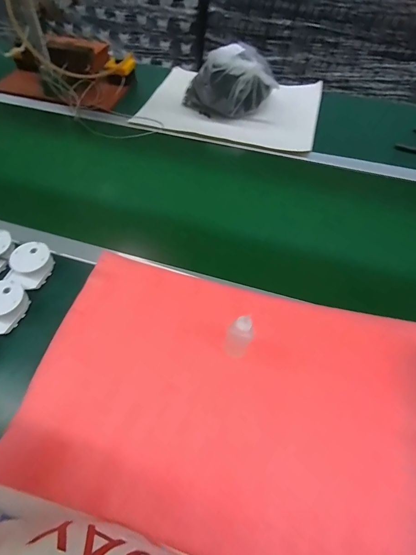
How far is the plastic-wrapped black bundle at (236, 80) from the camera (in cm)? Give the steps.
Endpoints: (252, 46), (208, 116)
Actual span ≈ 22.3 cm
Apparent span = √((252 - 208)² + (116 - 46)²) = 83 px
Focal length ≈ 310 px
Depth = focal length · actual span / apparent span = 310 · 22.3 / 83 = 83.3 cm
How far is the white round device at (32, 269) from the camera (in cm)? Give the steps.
Endpoints: (45, 244), (23, 288)
Actual span ≈ 8.6 cm
Apparent span = √((45 - 23)² + (288 - 244)²) = 49 px
Depth = focal length · actual span / apparent span = 310 · 8.6 / 49 = 54.4 cm
